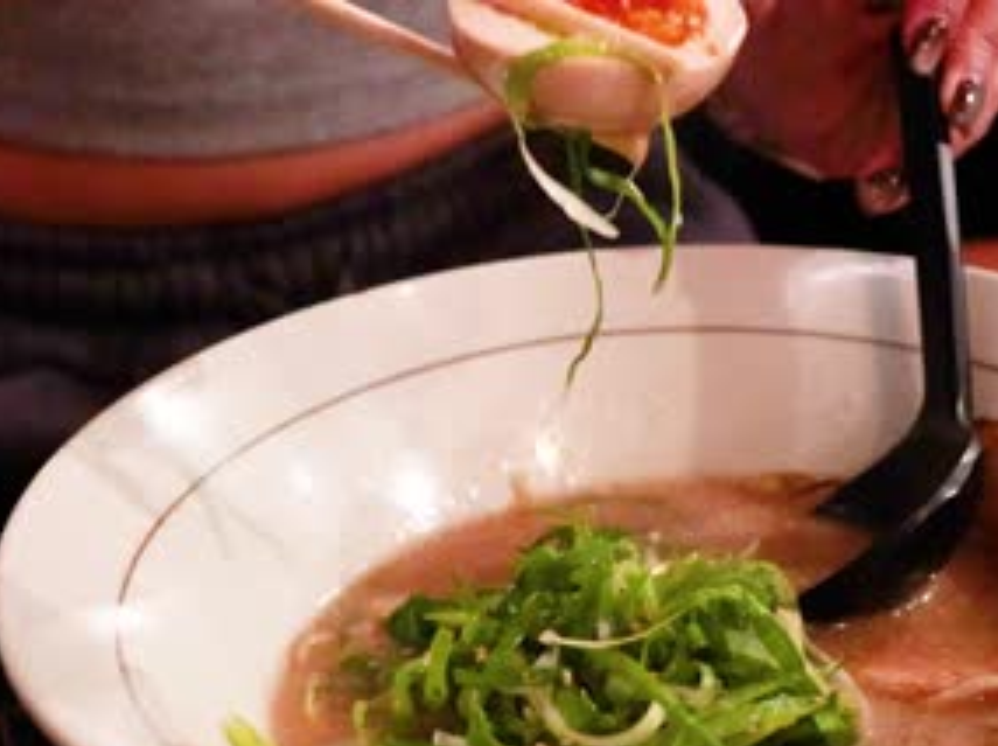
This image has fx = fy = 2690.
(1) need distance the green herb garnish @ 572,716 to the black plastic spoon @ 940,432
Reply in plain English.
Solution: Somewhere around 92 mm.
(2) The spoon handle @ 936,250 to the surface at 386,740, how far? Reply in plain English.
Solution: Best guess: 129 mm.
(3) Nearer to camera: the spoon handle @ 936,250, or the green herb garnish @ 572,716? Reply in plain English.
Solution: The closer one is the green herb garnish.
